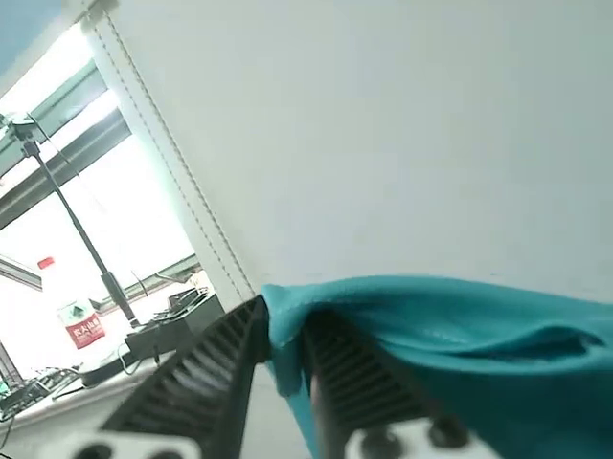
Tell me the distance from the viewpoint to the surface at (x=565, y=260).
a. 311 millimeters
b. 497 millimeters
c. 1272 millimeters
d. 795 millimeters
b.

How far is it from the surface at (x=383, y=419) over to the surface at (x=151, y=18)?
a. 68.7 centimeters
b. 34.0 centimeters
a.

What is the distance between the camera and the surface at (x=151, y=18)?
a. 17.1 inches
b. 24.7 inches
b.

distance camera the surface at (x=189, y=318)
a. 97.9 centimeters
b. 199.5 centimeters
a.

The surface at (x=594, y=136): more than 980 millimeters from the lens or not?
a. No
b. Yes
a.

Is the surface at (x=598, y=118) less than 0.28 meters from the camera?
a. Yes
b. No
b.

